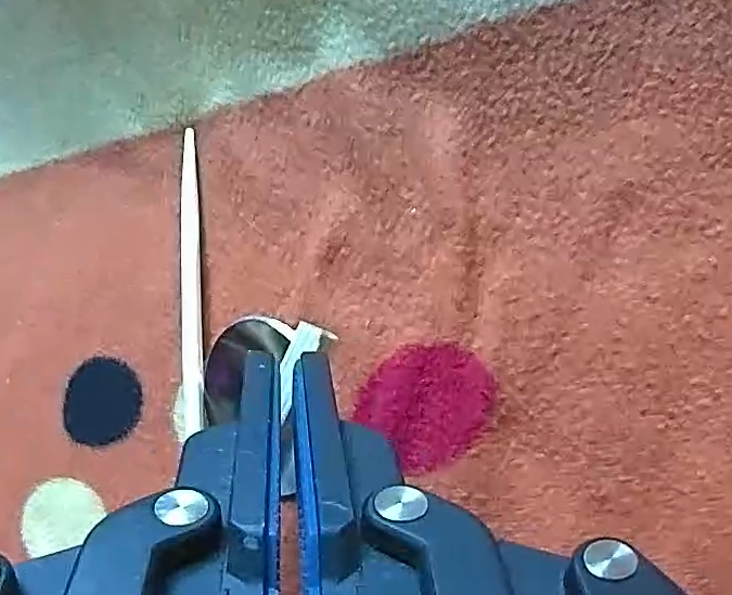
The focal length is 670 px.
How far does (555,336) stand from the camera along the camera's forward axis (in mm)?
133

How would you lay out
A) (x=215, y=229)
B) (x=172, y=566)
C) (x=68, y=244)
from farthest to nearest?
(x=68, y=244)
(x=215, y=229)
(x=172, y=566)

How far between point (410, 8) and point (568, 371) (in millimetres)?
98

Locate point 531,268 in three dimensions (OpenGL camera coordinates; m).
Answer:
(0.035, 0.006, -0.139)

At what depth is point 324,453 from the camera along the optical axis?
9.6 centimetres

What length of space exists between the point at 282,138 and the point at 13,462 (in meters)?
0.140

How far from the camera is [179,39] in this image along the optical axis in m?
0.195

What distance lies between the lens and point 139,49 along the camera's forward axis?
8.01 inches

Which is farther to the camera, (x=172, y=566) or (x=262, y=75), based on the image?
(x=262, y=75)

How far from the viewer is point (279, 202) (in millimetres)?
175

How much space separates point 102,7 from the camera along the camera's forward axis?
0.672 ft

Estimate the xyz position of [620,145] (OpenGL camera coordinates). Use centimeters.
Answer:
(5.6, 3.1, -13.5)

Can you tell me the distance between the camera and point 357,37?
169mm

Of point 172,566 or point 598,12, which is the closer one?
point 172,566

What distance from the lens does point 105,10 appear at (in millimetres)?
205

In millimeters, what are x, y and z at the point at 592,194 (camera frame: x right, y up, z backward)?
(49, 20, -136)

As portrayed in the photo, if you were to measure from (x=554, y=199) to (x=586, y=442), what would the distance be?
5.2 cm

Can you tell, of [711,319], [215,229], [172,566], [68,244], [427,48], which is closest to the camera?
[172,566]

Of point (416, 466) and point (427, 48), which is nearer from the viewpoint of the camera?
point (416, 466)

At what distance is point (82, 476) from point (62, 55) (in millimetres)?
153

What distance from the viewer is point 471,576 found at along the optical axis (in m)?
0.073

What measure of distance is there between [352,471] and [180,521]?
2.6cm
